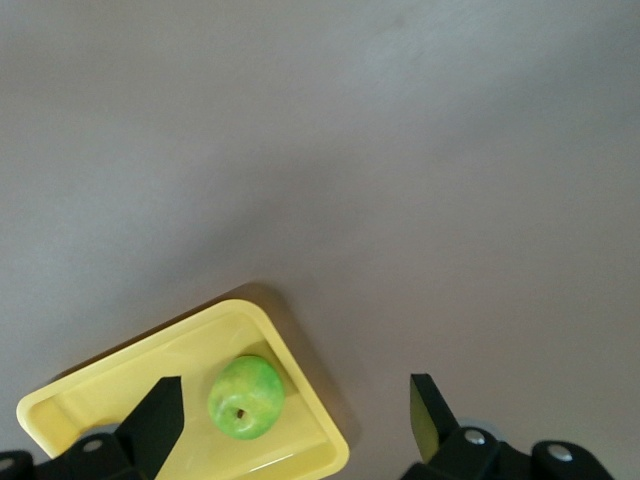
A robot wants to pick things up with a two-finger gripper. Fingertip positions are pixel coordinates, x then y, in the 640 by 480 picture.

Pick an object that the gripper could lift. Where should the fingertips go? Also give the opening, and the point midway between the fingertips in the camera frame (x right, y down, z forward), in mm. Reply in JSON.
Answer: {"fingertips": [[208, 382], [288, 403]], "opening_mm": 90, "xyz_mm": [-80, 165, 421]}

